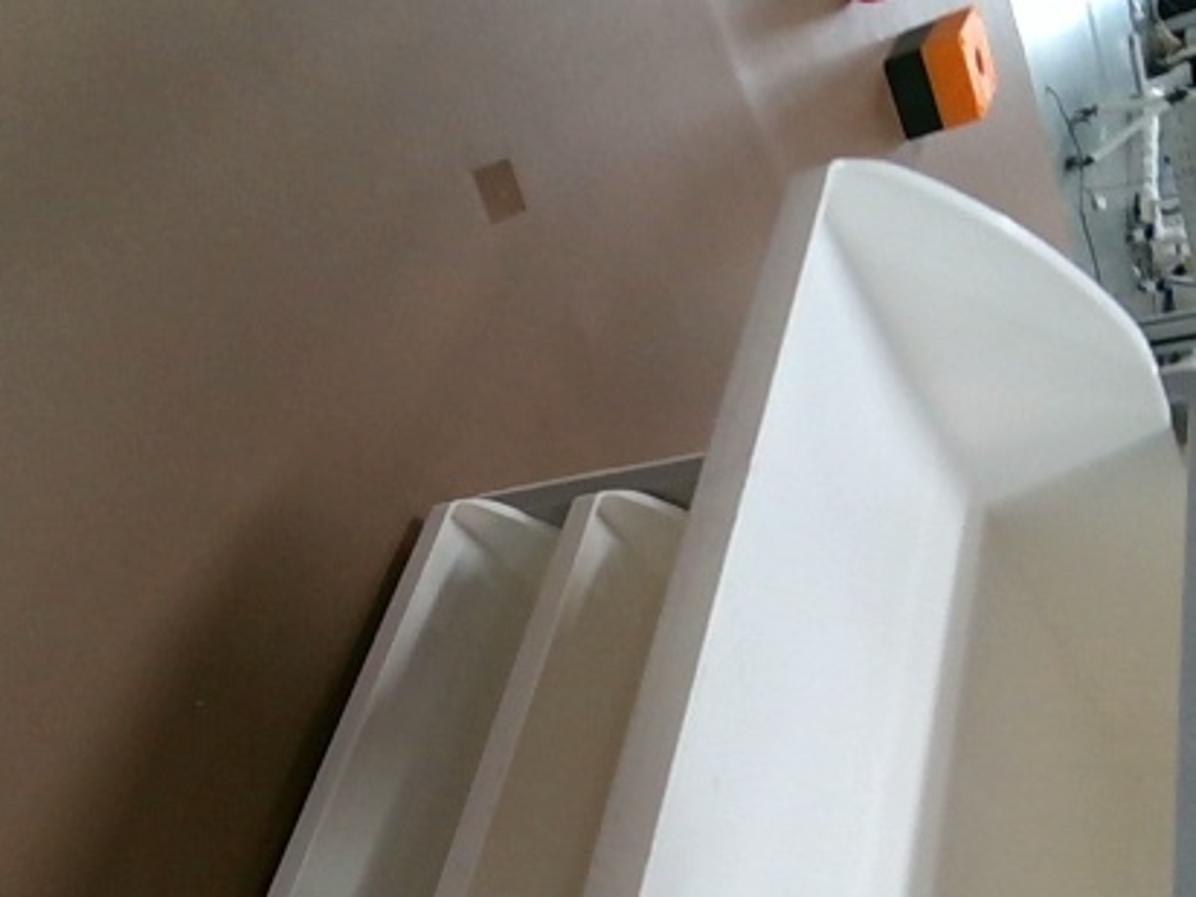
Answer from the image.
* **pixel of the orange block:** (939, 71)
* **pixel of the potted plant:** Can't see any potted plant.
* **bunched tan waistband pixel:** Not in frame.
